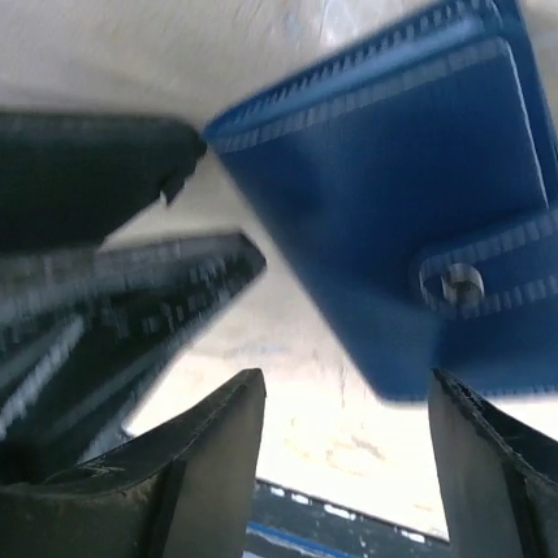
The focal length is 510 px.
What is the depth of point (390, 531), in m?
0.29
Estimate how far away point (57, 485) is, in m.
0.07
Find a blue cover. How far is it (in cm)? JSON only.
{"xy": [410, 182], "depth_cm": 11.0}
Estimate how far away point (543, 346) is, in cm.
13.4
